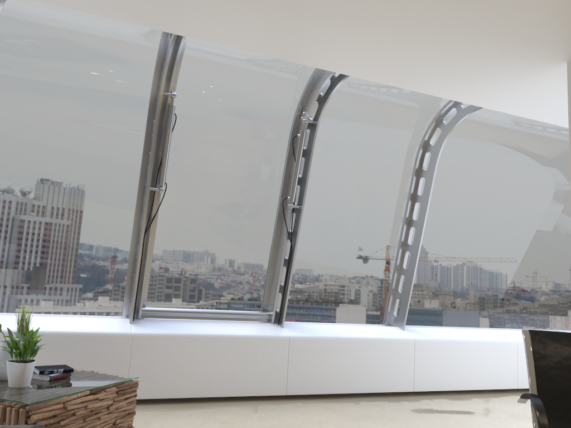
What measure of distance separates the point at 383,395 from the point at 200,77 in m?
3.89

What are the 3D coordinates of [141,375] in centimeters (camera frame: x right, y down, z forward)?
(-129, 146, 446)

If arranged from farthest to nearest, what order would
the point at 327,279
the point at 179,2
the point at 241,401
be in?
the point at 327,279
the point at 241,401
the point at 179,2

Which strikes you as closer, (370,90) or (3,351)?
(3,351)

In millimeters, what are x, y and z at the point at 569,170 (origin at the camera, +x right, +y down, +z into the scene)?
(3795, -586, 6619)

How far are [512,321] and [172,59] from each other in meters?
5.56

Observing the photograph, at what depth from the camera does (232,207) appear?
5.15m

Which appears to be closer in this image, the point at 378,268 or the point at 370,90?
the point at 370,90

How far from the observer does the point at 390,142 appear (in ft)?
18.5

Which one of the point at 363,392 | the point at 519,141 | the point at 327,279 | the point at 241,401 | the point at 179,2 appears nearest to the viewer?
the point at 179,2

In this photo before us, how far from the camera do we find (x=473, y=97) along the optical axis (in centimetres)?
444

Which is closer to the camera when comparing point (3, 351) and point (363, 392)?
point (3, 351)

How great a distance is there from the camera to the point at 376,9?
10.3 feet

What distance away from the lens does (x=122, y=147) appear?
4.67m

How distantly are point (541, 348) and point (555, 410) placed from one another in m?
0.35

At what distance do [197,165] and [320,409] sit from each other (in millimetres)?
2645

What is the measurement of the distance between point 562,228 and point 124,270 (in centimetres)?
577

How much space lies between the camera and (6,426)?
2.00 meters

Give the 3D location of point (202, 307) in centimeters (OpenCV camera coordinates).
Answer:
(-88, 99, 522)

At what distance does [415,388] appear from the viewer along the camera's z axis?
18.1ft

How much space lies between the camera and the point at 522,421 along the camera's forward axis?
467 centimetres

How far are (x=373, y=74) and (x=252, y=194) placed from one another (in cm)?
181

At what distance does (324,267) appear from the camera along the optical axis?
18.5 feet
